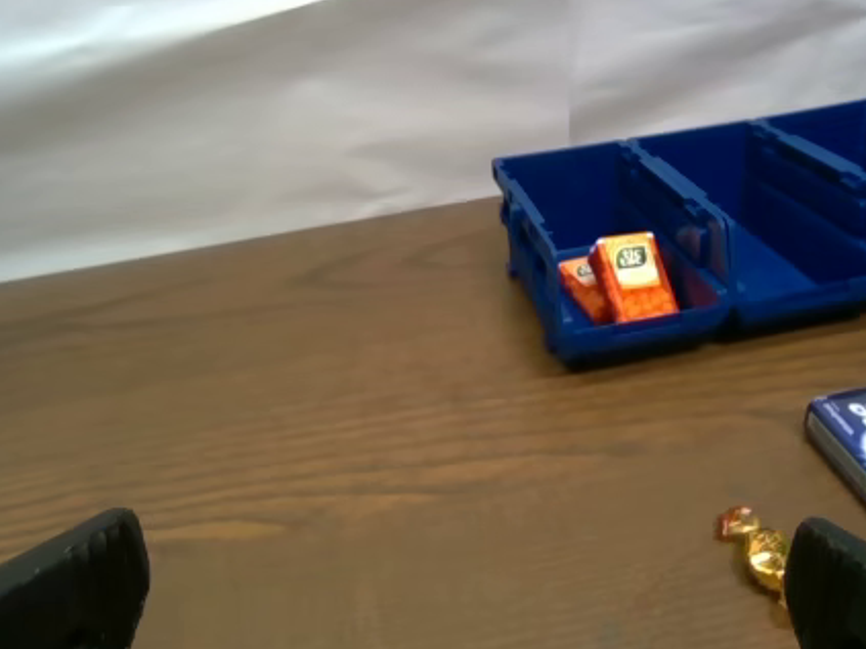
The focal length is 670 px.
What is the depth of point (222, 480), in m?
0.351
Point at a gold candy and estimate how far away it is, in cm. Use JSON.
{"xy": [764, 543], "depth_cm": 26.9}
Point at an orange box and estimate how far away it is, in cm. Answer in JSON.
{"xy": [623, 256], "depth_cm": 39.7}
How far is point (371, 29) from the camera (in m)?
0.536
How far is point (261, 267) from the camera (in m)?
0.562
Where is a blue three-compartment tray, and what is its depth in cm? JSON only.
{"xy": [824, 207], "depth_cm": 41.7}
